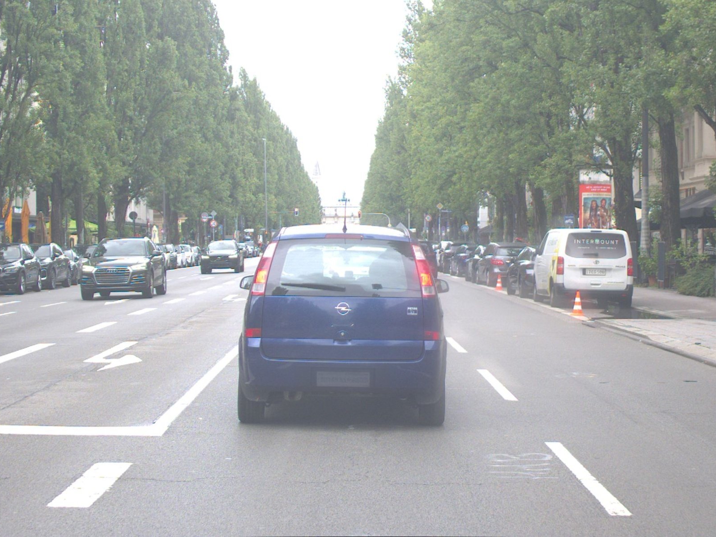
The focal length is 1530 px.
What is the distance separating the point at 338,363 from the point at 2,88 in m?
57.6

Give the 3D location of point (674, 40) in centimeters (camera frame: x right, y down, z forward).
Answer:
(834, -597, 4035)

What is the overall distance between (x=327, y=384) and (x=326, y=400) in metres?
0.12

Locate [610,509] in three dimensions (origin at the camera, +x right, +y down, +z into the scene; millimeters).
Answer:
(1470, 1390, 8919)

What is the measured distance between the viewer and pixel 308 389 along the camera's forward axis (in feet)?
37.2

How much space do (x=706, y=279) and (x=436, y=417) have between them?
3058cm

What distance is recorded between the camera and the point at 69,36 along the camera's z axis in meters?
73.6

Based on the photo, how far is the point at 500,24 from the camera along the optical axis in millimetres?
68540

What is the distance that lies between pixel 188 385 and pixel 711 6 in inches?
776

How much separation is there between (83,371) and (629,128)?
40.7 meters

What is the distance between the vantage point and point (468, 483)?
975 cm

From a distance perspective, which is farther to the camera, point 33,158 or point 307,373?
point 33,158

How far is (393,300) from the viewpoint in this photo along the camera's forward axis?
11.6 m

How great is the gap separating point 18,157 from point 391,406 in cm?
6236

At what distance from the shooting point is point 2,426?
12.2 m

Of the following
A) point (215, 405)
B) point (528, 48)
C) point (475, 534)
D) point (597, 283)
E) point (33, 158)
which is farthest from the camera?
point (33, 158)

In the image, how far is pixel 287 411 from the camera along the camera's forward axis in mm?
11820

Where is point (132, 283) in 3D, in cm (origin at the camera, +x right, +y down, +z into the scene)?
(-602, 41, 4093)

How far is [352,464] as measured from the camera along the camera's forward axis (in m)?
10.5

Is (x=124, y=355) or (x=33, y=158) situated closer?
(x=124, y=355)

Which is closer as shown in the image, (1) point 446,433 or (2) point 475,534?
(2) point 475,534

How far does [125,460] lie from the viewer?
413 inches

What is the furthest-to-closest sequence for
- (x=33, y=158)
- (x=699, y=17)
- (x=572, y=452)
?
(x=33, y=158)
(x=699, y=17)
(x=572, y=452)
